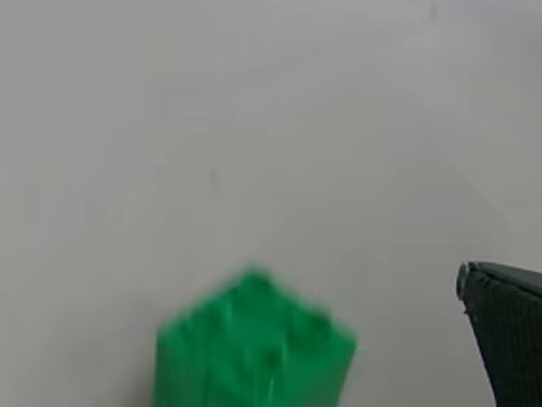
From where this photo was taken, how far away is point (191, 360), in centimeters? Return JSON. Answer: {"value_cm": 15.1}
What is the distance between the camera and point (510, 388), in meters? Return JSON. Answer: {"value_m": 0.093}
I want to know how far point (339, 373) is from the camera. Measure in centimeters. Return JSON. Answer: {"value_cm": 16.2}
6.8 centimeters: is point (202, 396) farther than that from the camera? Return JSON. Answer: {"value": true}
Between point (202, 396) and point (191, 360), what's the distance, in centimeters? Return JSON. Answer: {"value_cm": 0.9}
